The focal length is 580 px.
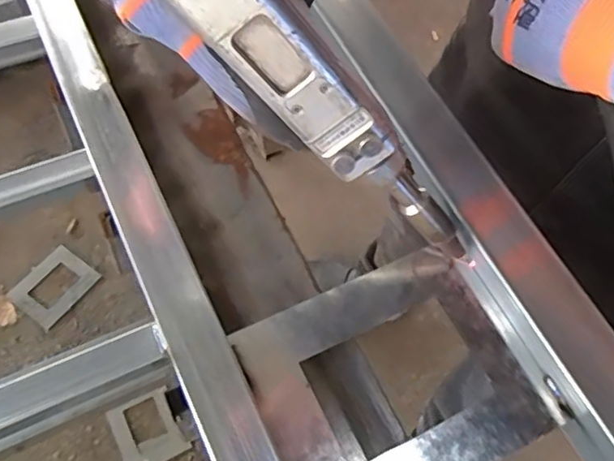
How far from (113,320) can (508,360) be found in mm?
937

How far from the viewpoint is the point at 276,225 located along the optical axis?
0.413 metres

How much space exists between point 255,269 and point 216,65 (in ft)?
0.580

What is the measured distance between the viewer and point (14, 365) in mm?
1090

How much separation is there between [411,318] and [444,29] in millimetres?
808

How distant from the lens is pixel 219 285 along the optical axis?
0.384 m

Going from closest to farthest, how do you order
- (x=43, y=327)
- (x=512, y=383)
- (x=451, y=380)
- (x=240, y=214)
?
(x=512, y=383)
(x=240, y=214)
(x=451, y=380)
(x=43, y=327)

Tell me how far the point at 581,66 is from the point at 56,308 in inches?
43.45

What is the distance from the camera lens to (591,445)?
11.98 inches

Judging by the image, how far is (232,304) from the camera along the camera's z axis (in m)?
0.381

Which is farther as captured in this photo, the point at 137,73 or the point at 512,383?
the point at 137,73

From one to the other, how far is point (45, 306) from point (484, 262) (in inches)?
40.94

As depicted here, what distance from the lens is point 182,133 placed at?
44.3cm

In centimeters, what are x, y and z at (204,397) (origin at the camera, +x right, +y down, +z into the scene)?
(-5.2, 8.4, 29.2)

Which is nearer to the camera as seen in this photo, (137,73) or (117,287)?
(137,73)

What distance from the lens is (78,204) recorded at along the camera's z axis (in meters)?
1.284

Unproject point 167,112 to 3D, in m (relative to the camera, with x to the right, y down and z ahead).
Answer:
(-0.109, -0.092, 0.450)

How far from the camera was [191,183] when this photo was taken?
1.390 ft

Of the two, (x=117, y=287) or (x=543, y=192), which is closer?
(x=543, y=192)

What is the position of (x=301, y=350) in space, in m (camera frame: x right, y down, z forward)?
(-0.003, 0.064, 0.312)

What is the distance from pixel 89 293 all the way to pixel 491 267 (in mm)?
1009

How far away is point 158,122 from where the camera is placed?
444mm

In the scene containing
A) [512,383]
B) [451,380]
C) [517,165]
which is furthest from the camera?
[451,380]
